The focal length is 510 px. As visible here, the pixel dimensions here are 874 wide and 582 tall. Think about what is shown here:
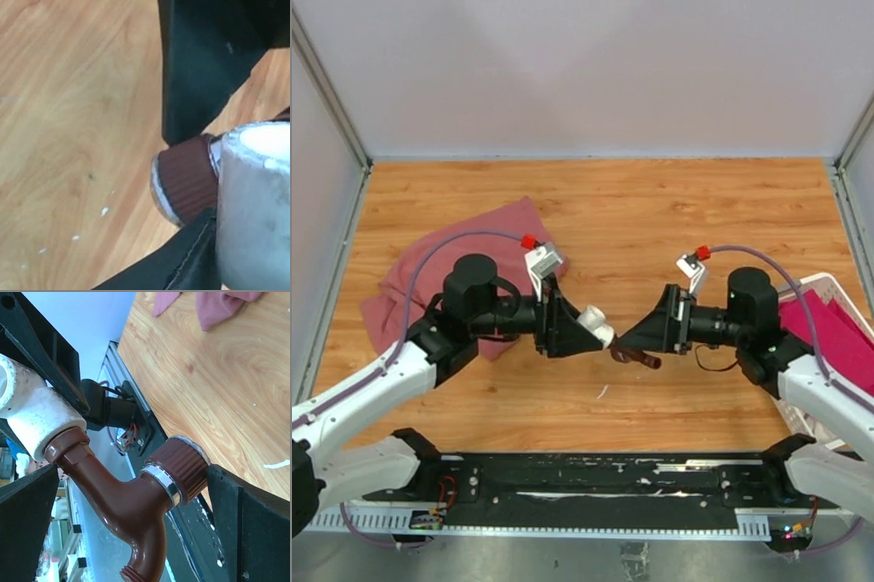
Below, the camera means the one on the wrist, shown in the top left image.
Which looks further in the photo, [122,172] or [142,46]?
[142,46]

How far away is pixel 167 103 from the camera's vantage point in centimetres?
22.7

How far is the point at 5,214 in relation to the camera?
338 mm

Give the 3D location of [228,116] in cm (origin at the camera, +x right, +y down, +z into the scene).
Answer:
(7.1, -2.5, 43.0)

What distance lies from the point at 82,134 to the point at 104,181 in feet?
0.121

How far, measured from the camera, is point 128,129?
392mm

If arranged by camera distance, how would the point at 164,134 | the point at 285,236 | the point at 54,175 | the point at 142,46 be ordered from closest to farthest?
1. the point at 285,236
2. the point at 164,134
3. the point at 54,175
4. the point at 142,46

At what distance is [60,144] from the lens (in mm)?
369

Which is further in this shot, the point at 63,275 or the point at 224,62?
the point at 63,275

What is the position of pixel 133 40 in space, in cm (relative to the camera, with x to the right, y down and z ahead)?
(-0.7, -8.4, 42.9)

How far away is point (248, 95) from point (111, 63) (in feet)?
0.400

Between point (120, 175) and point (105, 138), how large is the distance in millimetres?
30

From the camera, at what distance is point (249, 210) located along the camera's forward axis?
98mm

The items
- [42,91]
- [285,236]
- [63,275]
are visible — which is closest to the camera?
[285,236]

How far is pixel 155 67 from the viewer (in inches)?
16.76

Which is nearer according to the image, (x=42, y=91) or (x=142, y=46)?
(x=42, y=91)

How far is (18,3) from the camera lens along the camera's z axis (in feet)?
1.330

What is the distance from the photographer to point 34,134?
366mm

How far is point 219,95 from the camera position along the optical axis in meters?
0.239

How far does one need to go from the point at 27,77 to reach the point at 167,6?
6.99 inches

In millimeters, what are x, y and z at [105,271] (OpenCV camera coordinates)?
(-23, 82, 342)

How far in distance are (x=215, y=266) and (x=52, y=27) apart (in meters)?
0.320

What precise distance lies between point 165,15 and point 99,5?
0.703 ft
